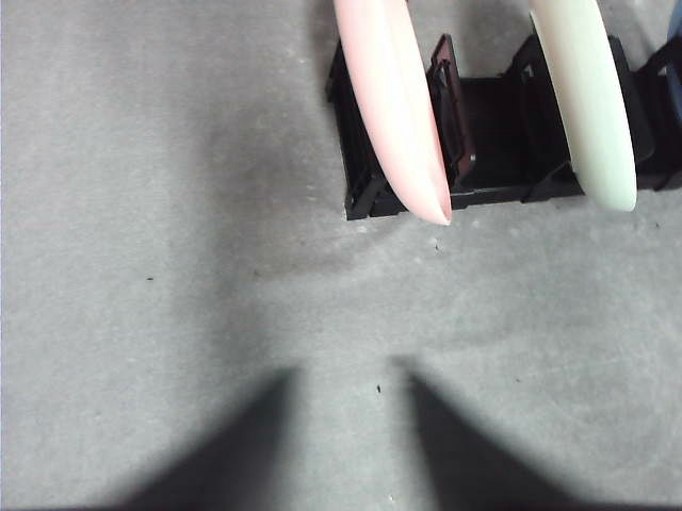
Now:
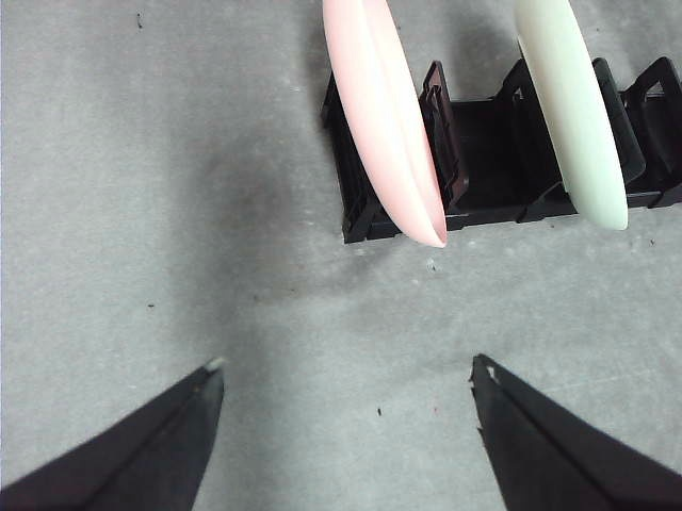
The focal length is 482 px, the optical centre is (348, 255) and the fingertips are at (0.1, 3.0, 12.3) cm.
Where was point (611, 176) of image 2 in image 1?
[621, 156]
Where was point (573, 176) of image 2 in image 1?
[583, 158]
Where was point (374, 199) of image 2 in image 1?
[379, 176]
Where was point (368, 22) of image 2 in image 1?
out of view
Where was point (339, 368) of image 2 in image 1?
[339, 345]
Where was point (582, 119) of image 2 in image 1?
[595, 97]
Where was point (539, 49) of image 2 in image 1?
[554, 25]
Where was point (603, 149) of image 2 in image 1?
[615, 128]
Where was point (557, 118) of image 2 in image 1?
[569, 96]
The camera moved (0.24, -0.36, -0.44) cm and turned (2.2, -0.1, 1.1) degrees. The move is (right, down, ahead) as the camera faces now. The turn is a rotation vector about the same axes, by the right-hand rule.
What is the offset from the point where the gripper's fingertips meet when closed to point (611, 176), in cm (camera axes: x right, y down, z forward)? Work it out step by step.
Match in image 1: (621, 156)
Lens distortion: small
With the camera's turn undone = (621, 156) rotated by (-2.2, 0.1, -1.1) degrees = (618, 170)
Disparity in x = 618 - 611 = 7 px, too small to triangulate
Estimated depth ~ 29.4 cm
Right of the camera ~ 15.8 cm
Down from the camera ~ -4.8 cm
From the fingertips = (right, down, depth) - fingertips = (15.8, -4.8, 29.4) - (0.1, 3.0, 12.3) = (15.7, -7.8, 17.1) cm
Would the fingertips close on that exact spot? no
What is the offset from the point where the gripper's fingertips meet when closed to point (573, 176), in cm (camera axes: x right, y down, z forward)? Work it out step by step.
Match in image 1: (583, 158)
Lens distortion: small
With the camera's turn undone = (583, 158) rotated by (-2.2, 0.1, -1.1) degrees = (581, 173)
Disparity in x = 581 - 573 = 8 px, too small to triangulate
Estimated depth ~ 31.6 cm
Right of the camera ~ 14.6 cm
Down from the camera ~ -5.2 cm
From the fingertips = (right, down, depth) - fingertips = (14.6, -5.2, 31.6) - (0.1, 3.0, 12.3) = (14.5, -8.2, 19.3) cm
Would the fingertips close on that exact spot? no
